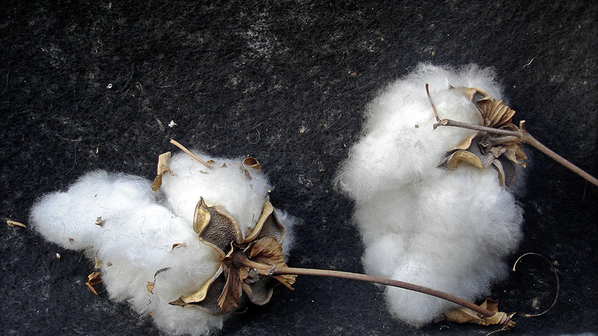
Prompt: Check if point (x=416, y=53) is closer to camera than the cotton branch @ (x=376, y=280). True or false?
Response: False.

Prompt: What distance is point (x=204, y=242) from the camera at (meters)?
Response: 0.260 meters.

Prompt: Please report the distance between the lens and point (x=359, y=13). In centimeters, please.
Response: 30.0 centimeters.

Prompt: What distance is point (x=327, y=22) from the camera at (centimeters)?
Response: 30.0 centimeters.

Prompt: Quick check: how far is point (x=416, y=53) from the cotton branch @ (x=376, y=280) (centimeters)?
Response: 11.1 centimeters.

